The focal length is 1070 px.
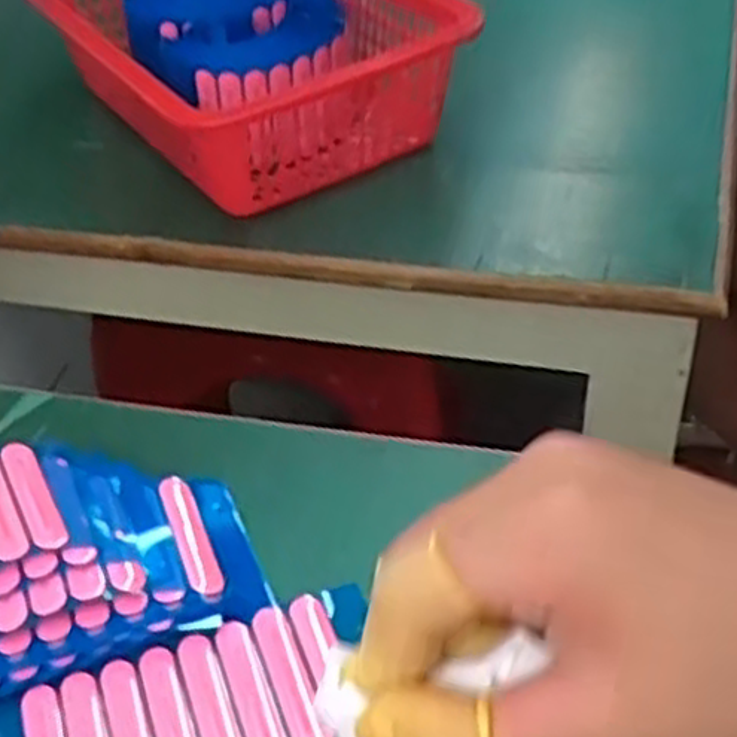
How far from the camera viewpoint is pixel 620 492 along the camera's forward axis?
0.785ft

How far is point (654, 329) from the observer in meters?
0.443

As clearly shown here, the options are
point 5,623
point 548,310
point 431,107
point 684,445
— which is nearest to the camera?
point 5,623

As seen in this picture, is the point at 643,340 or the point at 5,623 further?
the point at 643,340

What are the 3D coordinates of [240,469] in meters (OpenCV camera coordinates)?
(-0.045, 0.036, 0.375)

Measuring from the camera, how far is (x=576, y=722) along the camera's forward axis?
0.780 feet

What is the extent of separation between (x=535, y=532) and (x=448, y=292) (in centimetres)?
23.5

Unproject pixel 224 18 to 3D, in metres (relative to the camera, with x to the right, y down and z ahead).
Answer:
(-0.071, -0.171, 0.525)

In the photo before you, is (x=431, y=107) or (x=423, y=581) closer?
(x=423, y=581)

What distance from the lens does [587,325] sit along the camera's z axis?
0.451m

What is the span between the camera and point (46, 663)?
30.7 cm

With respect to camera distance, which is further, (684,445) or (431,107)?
(684,445)

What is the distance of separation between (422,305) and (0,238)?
20.6 cm

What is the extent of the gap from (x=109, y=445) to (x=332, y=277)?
13.0 cm

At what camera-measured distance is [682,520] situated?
0.772ft

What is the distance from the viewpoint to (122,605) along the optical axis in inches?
12.29

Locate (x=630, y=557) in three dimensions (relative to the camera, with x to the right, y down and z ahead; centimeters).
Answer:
(5.5, 4.0, 22.8)

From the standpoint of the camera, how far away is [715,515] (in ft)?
0.799

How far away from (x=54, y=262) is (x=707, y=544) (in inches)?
14.34

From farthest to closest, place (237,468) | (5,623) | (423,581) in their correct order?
(237,468) > (5,623) > (423,581)

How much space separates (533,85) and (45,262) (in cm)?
25.8

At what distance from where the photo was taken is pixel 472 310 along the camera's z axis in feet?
1.513

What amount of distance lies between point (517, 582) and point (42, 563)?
0.502 feet
